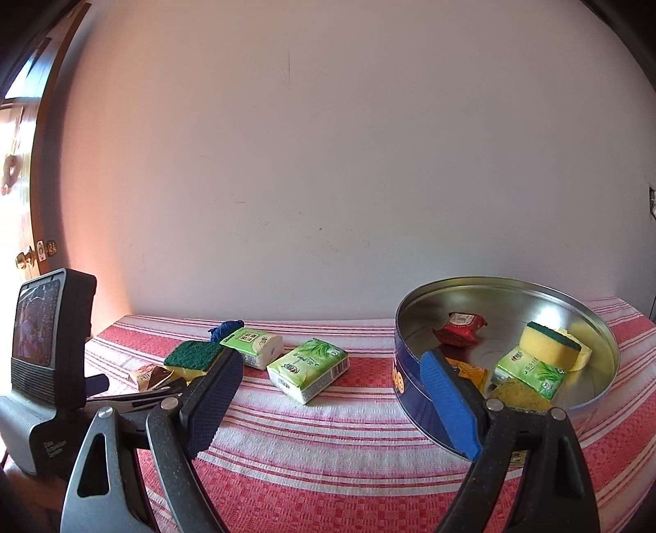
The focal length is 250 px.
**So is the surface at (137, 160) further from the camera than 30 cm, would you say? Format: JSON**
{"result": true}

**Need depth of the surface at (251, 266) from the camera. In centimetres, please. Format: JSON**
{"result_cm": 42.6}

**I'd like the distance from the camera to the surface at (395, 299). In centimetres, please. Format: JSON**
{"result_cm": 42.8}

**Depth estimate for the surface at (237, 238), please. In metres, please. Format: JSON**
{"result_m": 0.411}

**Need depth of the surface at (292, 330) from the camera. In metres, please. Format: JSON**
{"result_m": 0.388}

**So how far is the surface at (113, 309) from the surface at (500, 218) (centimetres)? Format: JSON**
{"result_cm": 90.3}

